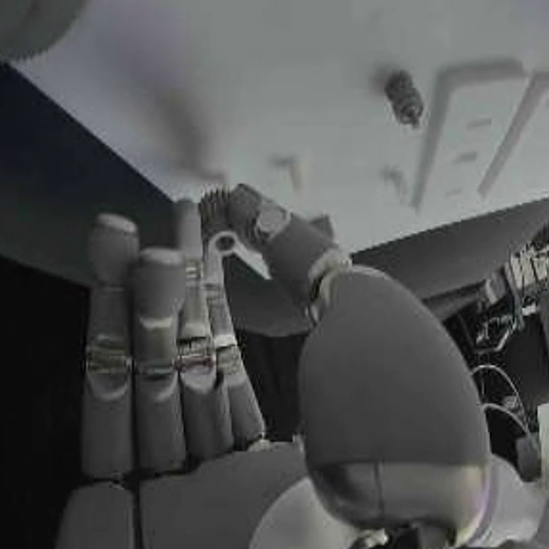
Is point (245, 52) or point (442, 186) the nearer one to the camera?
point (245, 52)

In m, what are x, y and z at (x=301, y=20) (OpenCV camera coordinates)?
(0.010, -0.076, 0.079)

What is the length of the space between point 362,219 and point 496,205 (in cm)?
15.5

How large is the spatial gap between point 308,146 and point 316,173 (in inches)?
0.88

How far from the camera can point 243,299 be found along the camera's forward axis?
366mm

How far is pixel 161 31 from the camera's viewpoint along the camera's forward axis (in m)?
0.07

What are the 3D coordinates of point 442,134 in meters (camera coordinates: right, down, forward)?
(0.096, -0.065, 0.122)

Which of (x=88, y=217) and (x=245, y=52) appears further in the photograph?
(x=88, y=217)

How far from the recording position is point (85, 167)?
117mm

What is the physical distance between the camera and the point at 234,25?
77 mm

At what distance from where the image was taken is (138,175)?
0.14m

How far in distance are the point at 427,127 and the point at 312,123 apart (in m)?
0.07

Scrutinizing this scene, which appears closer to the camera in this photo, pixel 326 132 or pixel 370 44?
pixel 370 44

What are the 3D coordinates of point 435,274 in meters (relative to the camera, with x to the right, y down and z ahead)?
(0.289, -0.004, 0.412)

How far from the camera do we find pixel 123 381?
0.246 feet

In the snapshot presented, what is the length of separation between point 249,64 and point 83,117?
3.03 inches

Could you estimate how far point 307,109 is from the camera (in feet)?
0.38

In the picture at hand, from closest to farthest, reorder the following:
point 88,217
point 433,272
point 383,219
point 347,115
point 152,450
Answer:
1. point 152,450
2. point 347,115
3. point 88,217
4. point 383,219
5. point 433,272

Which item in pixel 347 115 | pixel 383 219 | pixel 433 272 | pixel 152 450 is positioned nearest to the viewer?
pixel 152 450

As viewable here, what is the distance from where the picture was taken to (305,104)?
112 mm

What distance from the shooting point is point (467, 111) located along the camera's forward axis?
0.11 m

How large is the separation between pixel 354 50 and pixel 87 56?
10.5cm

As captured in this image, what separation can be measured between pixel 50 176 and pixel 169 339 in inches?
4.61
